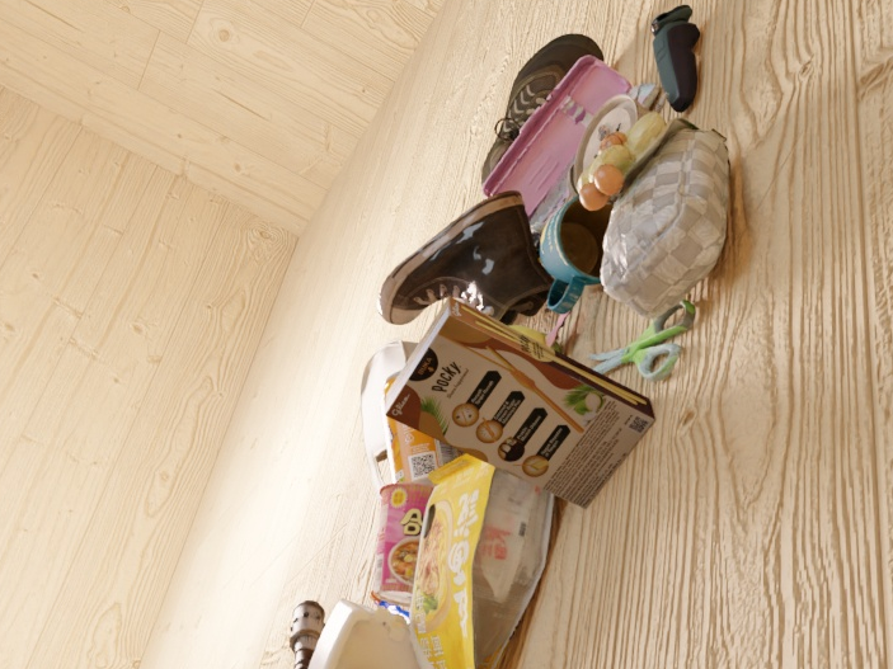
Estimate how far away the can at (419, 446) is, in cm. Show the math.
Opposite edges: (387, 454), (461, 454)
Physical span ≈ 8.0 cm
Span in pixels = 461 − 387 = 74 px
Focal length ≈ 1170 px
Depth = focal length × physical span ÷ span in pixels = 1170 × 8.0 ÷ 74 = 126.5 cm
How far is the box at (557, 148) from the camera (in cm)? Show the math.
Opposite edges: (634, 85), (532, 228)
Physical span ≈ 19.5 cm
Span in pixels = √((634 − 532)² + (228 − 85)²) = 176 px
Depth = focal length × physical span ÷ span in pixels = 1170 × 19.5 ÷ 176 = 129.6 cm
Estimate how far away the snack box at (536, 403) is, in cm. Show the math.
Opposite edges: (411, 353), (623, 461)
Physical span ≈ 18.8 cm
Span in pixels = √((623 − 411)² + (461 − 353)²) = 238 px
Depth = focal length × physical span ÷ span in pixels = 1170 × 18.8 ÷ 238 = 92.4 cm
